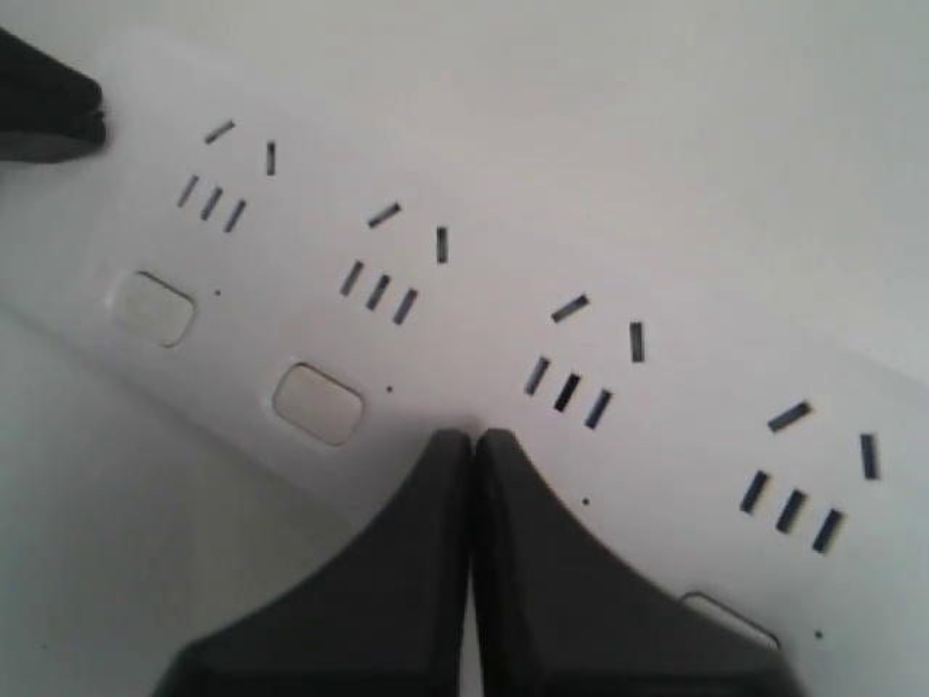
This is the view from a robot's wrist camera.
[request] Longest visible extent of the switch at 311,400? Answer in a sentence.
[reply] The true length of the switch at 311,400, not its pixel size, is 0.017 metres.
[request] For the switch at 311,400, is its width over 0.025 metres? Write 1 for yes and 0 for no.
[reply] 0
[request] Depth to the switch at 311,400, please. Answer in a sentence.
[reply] The image puts the switch at 311,400 at a depth of 0.139 metres.
